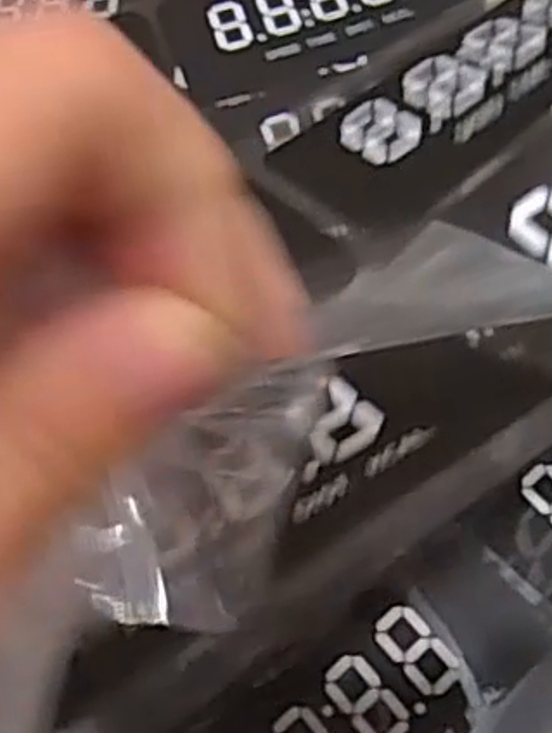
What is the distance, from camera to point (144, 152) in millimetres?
108

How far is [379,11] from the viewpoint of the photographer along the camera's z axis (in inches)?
15.35

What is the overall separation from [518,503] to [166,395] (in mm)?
191

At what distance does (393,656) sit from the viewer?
0.906 feet

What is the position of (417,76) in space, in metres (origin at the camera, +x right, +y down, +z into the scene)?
(0.034, -0.070, 0.253)

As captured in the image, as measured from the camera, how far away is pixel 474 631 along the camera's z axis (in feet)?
0.90

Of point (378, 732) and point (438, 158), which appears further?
point (378, 732)

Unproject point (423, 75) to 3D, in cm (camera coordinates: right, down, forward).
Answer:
(3.6, -7.1, 25.3)

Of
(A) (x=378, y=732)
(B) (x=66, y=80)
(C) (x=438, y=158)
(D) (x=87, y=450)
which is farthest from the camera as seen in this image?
(A) (x=378, y=732)

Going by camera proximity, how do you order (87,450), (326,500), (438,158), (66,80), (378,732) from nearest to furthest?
(66,80) < (87,450) < (326,500) < (438,158) < (378,732)

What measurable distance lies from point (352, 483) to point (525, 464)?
0.14 m

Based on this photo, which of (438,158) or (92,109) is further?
(438,158)

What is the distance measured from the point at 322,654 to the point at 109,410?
0.575 feet

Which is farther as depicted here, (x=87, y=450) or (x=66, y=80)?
(x=87, y=450)

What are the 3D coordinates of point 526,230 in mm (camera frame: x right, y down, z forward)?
(49, -26, 202)

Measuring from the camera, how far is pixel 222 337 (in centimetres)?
12.6

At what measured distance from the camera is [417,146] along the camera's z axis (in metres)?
0.24

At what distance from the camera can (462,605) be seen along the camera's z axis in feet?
0.92

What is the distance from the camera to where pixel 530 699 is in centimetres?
26.6

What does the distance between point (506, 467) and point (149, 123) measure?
0.697 ft

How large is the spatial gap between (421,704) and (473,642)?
0.02m

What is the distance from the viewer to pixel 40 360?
118 millimetres

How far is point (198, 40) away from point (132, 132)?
0.30 meters
